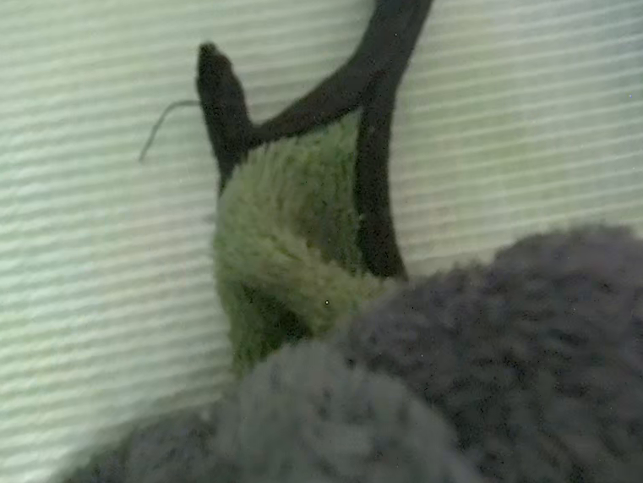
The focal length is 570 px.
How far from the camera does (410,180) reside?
11.5cm

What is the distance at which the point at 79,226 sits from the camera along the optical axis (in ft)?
0.358

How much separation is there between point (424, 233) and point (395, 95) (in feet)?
0.086

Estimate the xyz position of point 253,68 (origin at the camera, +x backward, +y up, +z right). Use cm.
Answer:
(-11.5, 3.3, -1.4)

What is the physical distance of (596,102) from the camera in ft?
0.396

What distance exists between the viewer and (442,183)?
0.380ft

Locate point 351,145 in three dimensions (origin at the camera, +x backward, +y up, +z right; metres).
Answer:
(-0.110, 0.017, 0.006)

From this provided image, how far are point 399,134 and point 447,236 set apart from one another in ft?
0.070

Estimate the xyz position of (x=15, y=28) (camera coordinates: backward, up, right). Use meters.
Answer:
(-0.110, 0.039, -0.061)

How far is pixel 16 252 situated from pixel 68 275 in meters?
0.011

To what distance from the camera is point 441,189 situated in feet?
0.380

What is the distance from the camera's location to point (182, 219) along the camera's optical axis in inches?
4.40

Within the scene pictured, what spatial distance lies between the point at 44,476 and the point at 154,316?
0.115ft

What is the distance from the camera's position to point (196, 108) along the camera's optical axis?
113 mm

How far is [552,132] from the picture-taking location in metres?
0.119

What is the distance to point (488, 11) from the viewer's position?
0.118m
